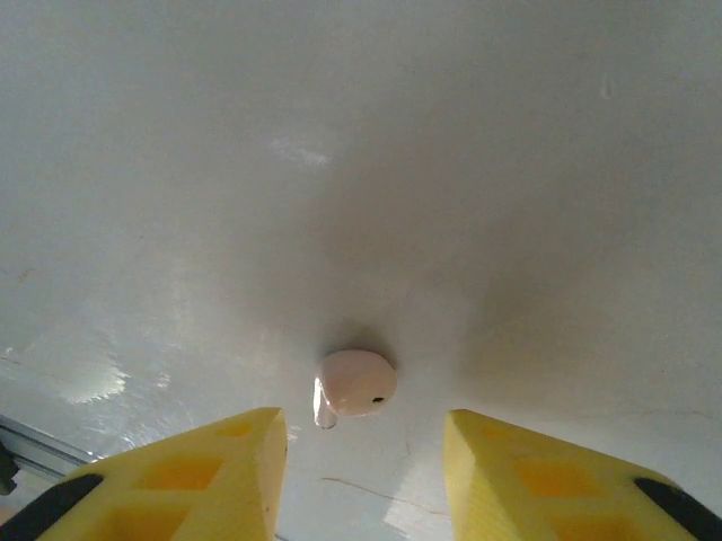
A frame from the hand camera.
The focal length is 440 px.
Prompt: How far is the pale pink earbud displaced sideways from the gripper fingers, in millimetres?
Response: Left by 2mm.

Prompt: What up/down adjustment of the end effector, in its own frame, centers it on the pale pink earbud, in millimetres?
Response: Up by 8mm.

